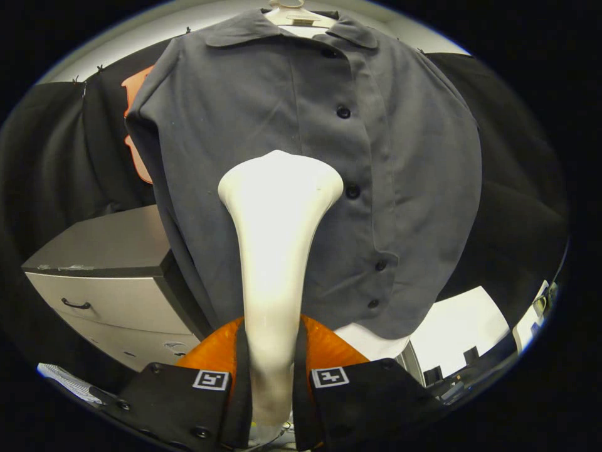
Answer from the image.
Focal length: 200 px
How far is pixel (x=143, y=302) located from pixel (x=130, y=160) in centimetres? Number only.
93.9
Is pixel (x=229, y=117) nearer than 7.6 cm to the camera or not? Yes or no?
No
How far do you reckon pixel (x=192, y=151) is from pixel (x=229, y=117) in centimetres? Number only.
5.6
Is pixel (x=143, y=302) or is pixel (x=277, y=236) the farther one from the camera?
pixel (x=143, y=302)
